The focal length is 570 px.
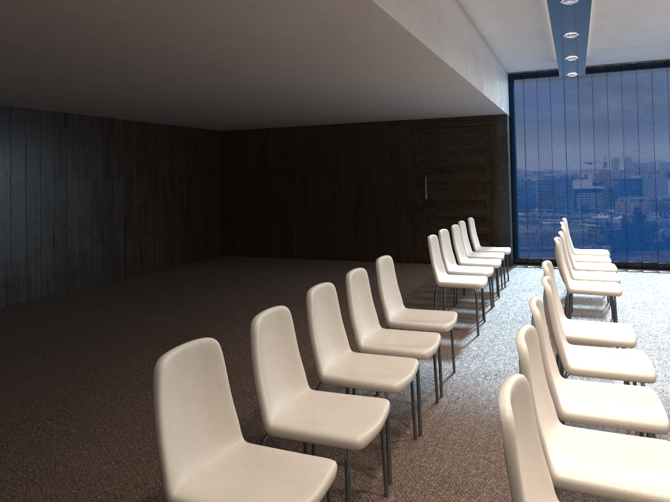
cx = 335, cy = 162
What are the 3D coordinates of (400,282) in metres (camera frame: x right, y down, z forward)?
(0.92, 1.69, 8.10)

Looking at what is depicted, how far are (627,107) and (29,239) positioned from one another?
8683 mm

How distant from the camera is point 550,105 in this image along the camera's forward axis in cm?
917

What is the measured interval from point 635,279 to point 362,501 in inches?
262

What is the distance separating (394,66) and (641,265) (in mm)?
6007

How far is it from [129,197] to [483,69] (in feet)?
18.5

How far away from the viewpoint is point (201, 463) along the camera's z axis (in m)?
2.06

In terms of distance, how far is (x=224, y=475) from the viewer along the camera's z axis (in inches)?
80.2

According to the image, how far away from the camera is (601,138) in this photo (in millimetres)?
8898

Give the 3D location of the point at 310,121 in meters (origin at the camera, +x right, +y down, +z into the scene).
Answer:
(-0.42, -0.70, 9.75)

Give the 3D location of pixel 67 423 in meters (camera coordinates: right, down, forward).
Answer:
(-1.67, 1.63, 3.57)

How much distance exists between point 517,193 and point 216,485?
816 cm

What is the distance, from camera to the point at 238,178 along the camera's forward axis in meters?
11.1

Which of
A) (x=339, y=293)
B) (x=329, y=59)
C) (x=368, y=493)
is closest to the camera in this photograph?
(x=368, y=493)

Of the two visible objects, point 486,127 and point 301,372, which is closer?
point 301,372

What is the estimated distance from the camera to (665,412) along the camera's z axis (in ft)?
8.09

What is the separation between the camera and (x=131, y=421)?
141 inches

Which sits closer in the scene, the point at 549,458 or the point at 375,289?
the point at 549,458

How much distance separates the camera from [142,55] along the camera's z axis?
4.38 m

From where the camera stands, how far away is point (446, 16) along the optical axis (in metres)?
4.96

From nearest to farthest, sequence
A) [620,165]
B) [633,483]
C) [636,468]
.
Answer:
[633,483] → [636,468] → [620,165]

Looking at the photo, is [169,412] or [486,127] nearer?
[169,412]

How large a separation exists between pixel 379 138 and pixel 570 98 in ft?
10.3
